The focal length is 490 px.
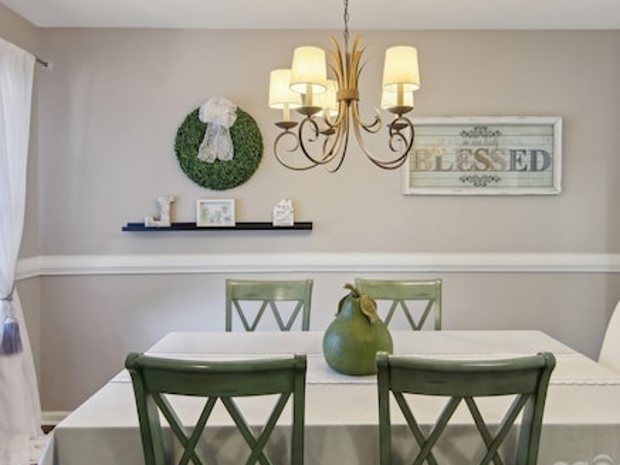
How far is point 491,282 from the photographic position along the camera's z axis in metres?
3.15

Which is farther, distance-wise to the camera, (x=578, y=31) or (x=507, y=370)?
(x=578, y=31)

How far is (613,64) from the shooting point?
9.81 ft

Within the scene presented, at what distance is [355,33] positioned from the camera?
10.2 ft

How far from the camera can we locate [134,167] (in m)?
3.22

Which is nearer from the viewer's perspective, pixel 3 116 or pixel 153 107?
pixel 3 116

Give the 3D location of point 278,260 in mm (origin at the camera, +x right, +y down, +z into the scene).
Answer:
(-193, 173, 3198)

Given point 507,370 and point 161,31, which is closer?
point 507,370

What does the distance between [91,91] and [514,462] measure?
3.08 m

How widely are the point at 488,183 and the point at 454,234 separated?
394 mm

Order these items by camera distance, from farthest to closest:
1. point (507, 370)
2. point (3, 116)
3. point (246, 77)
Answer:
point (246, 77) → point (3, 116) → point (507, 370)

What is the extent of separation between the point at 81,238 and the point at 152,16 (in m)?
1.45

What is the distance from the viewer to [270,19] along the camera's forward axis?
9.70 feet

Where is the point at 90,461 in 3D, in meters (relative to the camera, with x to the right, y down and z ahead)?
(-0.60, 0.63, 1.45)

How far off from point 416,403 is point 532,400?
41 centimetres

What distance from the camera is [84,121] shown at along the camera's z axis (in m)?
3.21

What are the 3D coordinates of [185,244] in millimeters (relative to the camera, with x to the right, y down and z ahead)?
(-789, 72, 3235)

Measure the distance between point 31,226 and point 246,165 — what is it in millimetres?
1367

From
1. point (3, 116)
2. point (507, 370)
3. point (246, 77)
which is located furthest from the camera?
point (246, 77)

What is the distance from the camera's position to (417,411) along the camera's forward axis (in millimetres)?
1502

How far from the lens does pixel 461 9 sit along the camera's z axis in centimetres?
272

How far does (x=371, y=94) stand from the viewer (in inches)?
122

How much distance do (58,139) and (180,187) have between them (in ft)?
2.68
